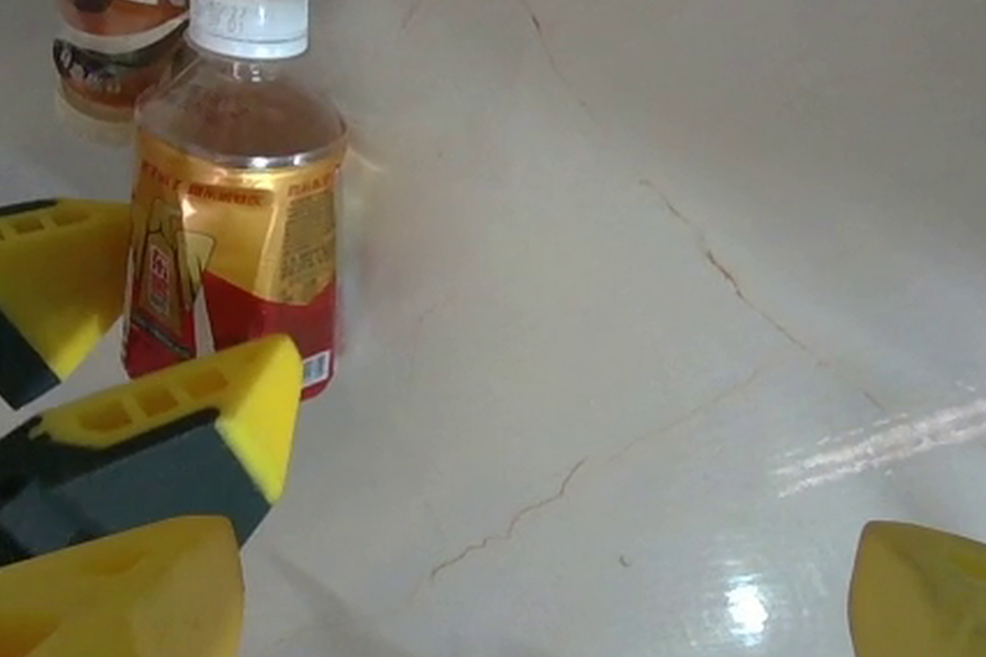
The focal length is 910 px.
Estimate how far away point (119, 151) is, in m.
0.35
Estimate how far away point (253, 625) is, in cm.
40.8
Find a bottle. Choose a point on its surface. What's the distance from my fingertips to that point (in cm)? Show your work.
Where the fingertips would meet: at (547, 565), depth: about 9.4 cm
Bottle: at (232, 253), depth: about 24.9 cm
Forward = object depth - fingertip depth = 24.9 - 9.4 = 15.5 cm
Right of the fingertips: about -8.4 cm
Down from the fingertips: about -3.0 cm
Total distance = sqrt(forward^2 + right^2 + down^2) = sqrt(15.5^2 + (-8.4)^2 + (-3.0)^2) = 17.9 cm
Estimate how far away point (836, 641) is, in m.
0.23
